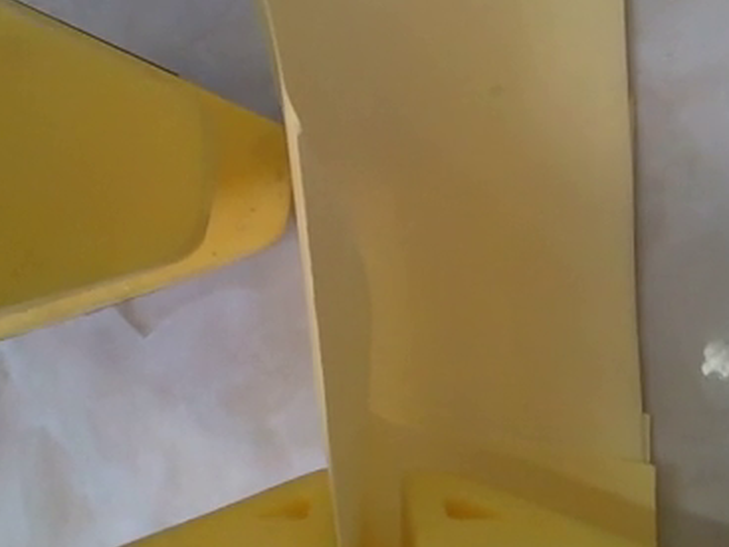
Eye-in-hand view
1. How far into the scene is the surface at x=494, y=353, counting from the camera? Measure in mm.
104 millimetres.
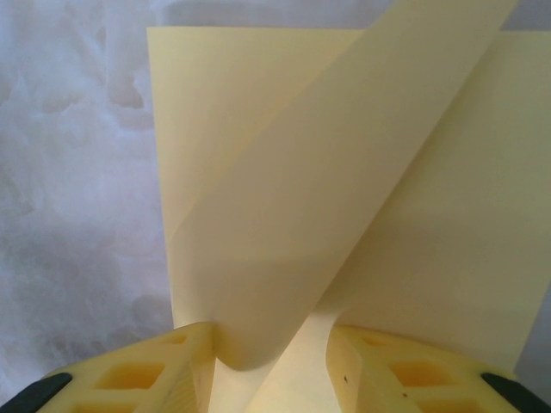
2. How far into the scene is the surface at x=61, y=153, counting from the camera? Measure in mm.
122 millimetres.
